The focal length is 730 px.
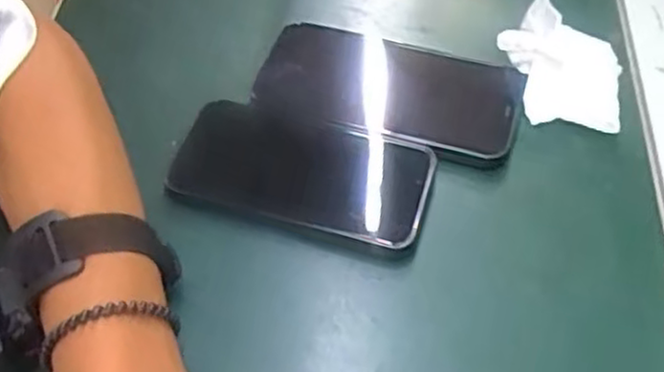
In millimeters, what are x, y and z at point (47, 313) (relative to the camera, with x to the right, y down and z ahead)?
(-129, 58, 331)

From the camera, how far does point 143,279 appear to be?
349mm

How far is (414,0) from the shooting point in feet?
1.713

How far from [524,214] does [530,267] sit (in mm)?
33

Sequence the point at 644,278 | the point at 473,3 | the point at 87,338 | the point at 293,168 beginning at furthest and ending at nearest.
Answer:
the point at 473,3
the point at 293,168
the point at 644,278
the point at 87,338

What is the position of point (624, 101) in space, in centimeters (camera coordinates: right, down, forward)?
(18.0, -5.2, 45.8)

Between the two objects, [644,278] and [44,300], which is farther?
[644,278]

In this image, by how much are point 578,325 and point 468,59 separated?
0.191 meters

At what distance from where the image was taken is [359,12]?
1.692 feet

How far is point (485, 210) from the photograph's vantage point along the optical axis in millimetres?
424

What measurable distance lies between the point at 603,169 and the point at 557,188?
0.031m

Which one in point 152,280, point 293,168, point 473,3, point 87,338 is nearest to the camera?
point 87,338

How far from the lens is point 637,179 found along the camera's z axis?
427 millimetres

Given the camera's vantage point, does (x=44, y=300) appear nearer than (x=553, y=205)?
Yes

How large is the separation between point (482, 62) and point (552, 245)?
0.137 m

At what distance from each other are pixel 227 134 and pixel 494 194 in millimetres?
164

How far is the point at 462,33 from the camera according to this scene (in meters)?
0.496

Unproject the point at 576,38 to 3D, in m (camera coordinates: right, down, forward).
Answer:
(0.150, -0.090, 0.455)

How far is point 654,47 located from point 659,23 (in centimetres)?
3.0

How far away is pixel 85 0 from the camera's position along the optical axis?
1.711 feet

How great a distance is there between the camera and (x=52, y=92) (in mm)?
375

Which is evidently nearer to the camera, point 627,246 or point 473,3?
point 627,246

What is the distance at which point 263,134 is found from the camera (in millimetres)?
453
